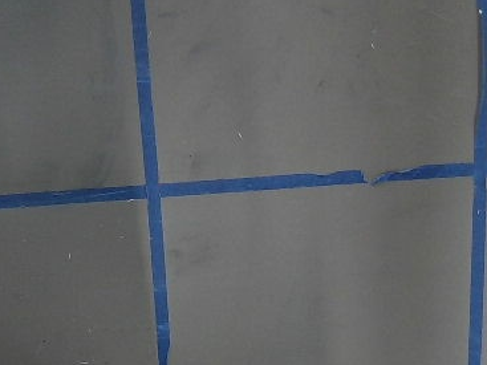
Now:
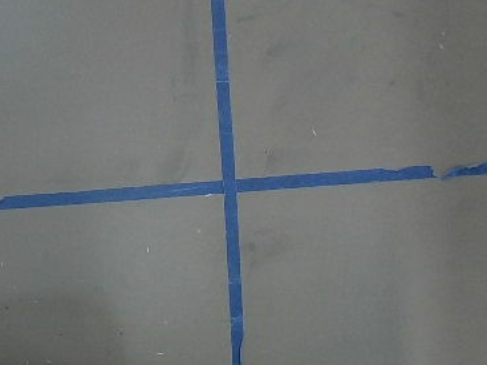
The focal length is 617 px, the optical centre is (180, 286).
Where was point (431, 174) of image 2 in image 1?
[362, 179]
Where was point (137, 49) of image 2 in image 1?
[53, 47]
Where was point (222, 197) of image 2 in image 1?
[145, 201]
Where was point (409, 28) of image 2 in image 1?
[338, 26]
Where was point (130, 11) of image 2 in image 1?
[45, 5]
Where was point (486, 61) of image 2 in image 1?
[419, 61]
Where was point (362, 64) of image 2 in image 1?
[290, 63]
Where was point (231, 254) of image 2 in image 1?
[156, 261]
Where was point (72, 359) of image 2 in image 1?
out of view
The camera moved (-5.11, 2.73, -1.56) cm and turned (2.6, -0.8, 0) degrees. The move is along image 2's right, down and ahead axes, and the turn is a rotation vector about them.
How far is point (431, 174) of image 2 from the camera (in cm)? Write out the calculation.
In image 1: (362, 179)
Lens distortion: small
Corrected for the turn = (362, 179) rotated by (-2.6, 0.8, 0) degrees = (370, 207)
Parallax in x = 370 − 431 = -61 px
Pixels from centre = 370 − 180 = 190 px
Depth = (focal length × move right − pixels from centre × move ahead) / parallax = (617 × (-5.11) − 190 × (-1.56)) / (-61) = (-3152.87 − (-296.4)) / (-61) = -2856.47 / (-61) = 46.8 cm
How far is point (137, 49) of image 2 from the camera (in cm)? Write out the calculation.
In image 1: (53, 47)
Lens distortion: small
Corrected for the turn = (53, 47) rotated by (-2.6, 0.8, 0) degrees = (64, 79)
Parallax in x = 64 − 137 = -73 px
Pixels from centre = 64 − 180 = -116 px
Depth = (focal length × move right − pixels from centre × move ahead) / parallax = (617 × (-5.11) − (-116) × (-1.56)) / (-73) = (-3152.87 − 180.96) / (-73) = -3333.83 / (-73) = 45.7 cm
